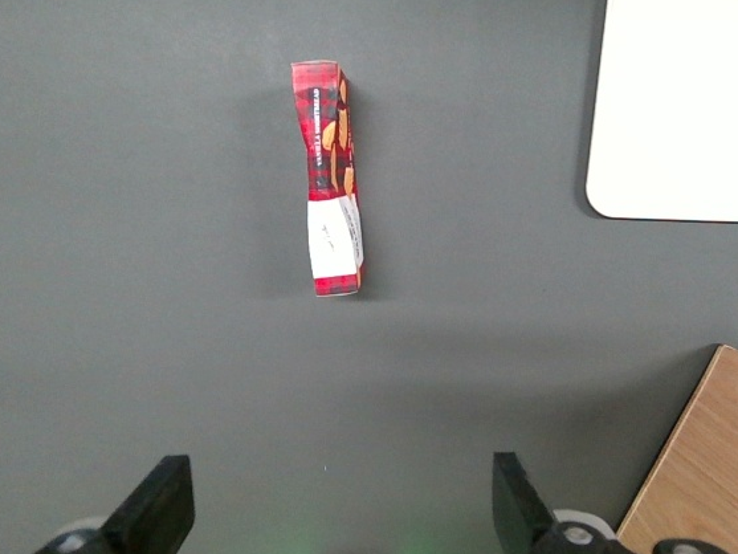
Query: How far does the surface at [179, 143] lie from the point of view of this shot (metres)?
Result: approximately 0.559 m
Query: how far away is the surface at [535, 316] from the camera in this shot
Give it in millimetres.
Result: approximately 595 mm
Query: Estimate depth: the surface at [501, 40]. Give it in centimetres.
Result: approximately 53.6 cm
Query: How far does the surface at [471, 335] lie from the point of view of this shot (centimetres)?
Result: approximately 60.1 cm
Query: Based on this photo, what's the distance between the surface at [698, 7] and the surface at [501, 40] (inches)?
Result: approximately 8.0 in
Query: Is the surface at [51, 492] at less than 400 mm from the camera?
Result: no
